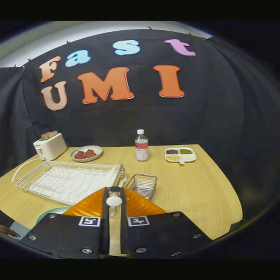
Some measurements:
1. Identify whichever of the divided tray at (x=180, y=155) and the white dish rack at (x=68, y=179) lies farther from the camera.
divided tray
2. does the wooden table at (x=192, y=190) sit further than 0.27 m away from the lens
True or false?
True.
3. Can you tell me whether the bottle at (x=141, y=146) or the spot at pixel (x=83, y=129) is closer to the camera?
bottle at (x=141, y=146)
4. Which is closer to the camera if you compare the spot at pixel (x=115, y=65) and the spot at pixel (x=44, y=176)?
spot at pixel (x=44, y=176)
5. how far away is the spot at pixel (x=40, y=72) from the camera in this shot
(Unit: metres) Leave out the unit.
0.535
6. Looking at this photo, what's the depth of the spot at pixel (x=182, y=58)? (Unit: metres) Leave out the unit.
0.592
